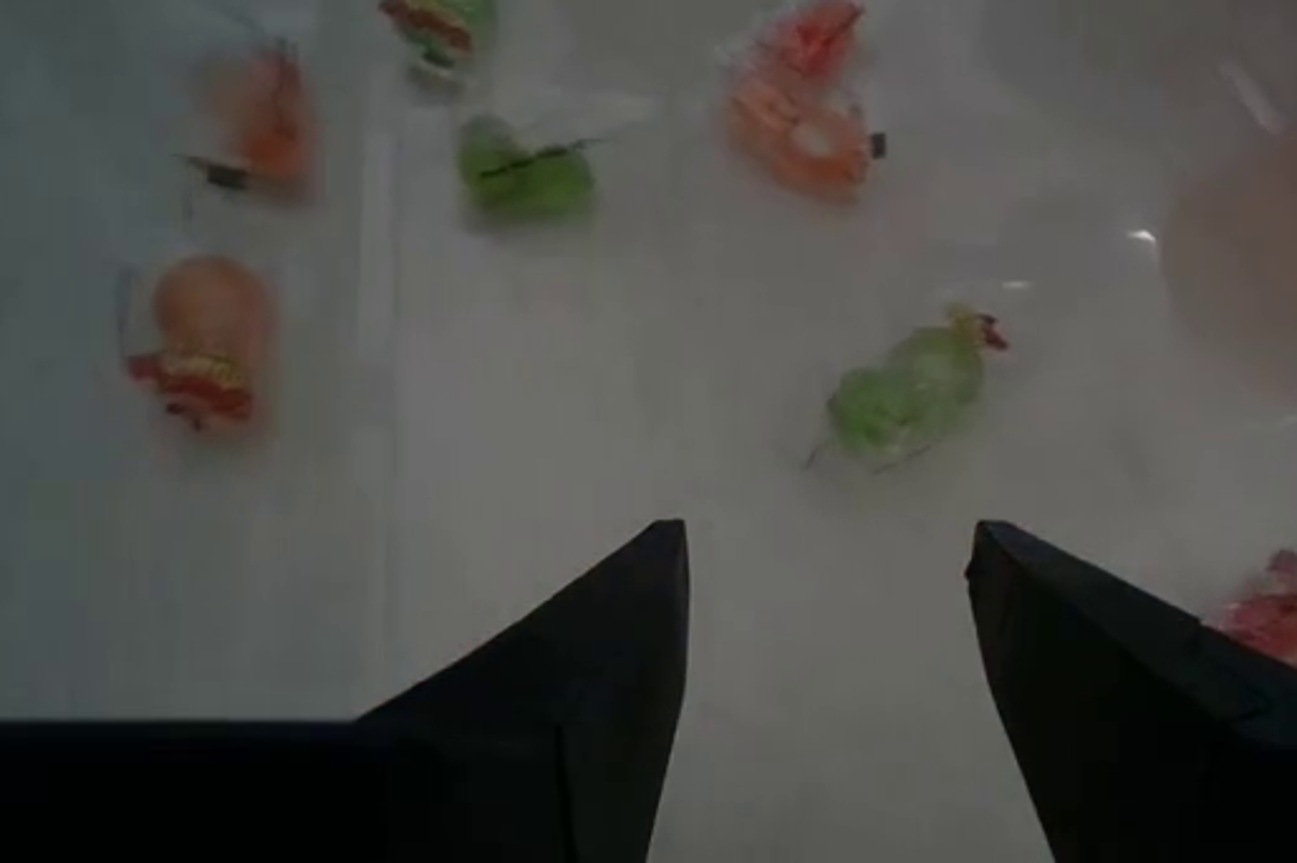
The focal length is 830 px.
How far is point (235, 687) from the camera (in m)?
0.162
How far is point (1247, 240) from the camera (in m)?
0.278
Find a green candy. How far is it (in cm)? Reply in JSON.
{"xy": [907, 389], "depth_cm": 21.3}
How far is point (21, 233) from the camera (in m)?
0.204
